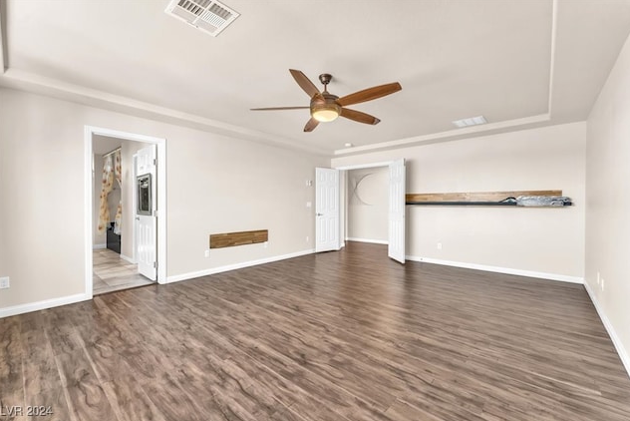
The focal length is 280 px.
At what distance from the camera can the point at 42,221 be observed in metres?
3.35

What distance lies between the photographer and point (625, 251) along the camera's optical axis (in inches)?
87.7

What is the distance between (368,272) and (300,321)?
7.85 ft

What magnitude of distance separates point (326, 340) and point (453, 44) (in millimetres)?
2821

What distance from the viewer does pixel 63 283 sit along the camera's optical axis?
351cm

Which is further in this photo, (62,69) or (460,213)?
(460,213)

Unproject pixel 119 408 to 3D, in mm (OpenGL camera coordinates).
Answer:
(-1194, -1206, -1733)

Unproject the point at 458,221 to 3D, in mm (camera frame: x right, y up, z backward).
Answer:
(2811, -224, -5574)

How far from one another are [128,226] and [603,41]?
754 cm

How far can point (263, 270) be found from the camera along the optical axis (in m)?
5.25

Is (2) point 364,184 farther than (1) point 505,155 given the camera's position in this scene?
Yes

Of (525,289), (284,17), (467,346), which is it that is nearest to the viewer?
(284,17)

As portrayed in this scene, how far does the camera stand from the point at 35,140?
10.9 feet

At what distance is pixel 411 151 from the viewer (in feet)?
20.4

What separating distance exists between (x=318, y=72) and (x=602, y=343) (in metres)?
3.63

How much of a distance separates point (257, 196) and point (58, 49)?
143 inches

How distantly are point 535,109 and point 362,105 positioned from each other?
8.18ft

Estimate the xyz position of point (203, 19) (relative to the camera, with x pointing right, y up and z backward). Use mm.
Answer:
(-829, 1425, -2115)

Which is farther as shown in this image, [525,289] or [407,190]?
[407,190]

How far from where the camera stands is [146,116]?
13.4 feet

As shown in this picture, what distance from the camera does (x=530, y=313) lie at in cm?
321

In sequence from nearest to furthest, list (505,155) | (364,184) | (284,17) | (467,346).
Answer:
(284,17) → (467,346) → (505,155) → (364,184)

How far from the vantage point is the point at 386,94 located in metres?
2.63
